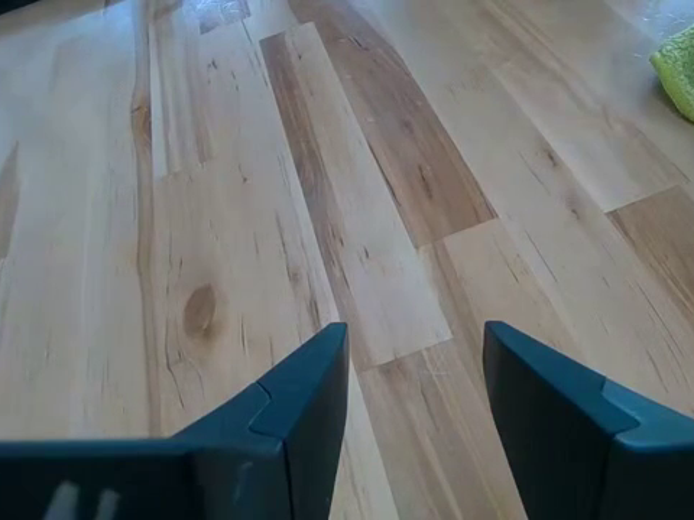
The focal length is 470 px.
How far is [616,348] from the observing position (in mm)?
178

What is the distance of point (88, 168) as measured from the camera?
32.3 cm

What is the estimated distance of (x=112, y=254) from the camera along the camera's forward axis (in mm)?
273

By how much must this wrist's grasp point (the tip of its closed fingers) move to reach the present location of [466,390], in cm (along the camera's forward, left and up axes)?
(7.6, -3.0, -3.3)

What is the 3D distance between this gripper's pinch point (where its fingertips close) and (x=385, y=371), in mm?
92

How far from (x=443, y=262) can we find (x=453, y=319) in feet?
0.100

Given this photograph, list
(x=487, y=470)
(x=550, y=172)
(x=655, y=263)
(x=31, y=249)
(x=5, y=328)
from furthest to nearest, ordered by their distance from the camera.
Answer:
1. (x=31, y=249)
2. (x=5, y=328)
3. (x=550, y=172)
4. (x=655, y=263)
5. (x=487, y=470)

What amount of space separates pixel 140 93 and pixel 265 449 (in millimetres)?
368

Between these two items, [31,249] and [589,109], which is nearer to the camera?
[589,109]

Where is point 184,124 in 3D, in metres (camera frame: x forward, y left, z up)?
(0.325, 0.110, 0.092)

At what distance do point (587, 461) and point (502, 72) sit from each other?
0.881 ft

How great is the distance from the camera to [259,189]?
10.76 inches

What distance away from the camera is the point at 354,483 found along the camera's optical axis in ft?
0.576

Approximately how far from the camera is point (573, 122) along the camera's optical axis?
0.246 m

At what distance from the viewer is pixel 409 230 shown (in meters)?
0.233

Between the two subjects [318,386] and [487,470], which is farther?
[487,470]

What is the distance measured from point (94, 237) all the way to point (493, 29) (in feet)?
0.934

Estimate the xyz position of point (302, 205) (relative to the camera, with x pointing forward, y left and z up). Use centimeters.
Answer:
(25.9, 2.3, 3.0)

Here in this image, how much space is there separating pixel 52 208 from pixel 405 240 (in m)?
0.230

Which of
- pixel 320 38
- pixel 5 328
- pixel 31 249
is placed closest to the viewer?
pixel 5 328

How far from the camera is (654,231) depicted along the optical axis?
0.200 m

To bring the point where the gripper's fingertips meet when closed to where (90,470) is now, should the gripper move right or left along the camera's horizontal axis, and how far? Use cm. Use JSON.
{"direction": "left", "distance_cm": 3.7}

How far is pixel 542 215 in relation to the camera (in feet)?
0.718

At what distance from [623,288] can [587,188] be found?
56mm

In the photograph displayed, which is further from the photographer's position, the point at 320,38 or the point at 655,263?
the point at 320,38

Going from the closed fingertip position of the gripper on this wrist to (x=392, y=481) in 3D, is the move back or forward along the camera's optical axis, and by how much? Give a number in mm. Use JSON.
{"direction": "forward", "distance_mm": 64}

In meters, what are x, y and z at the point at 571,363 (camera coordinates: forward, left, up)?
(0.079, -0.039, -0.018)
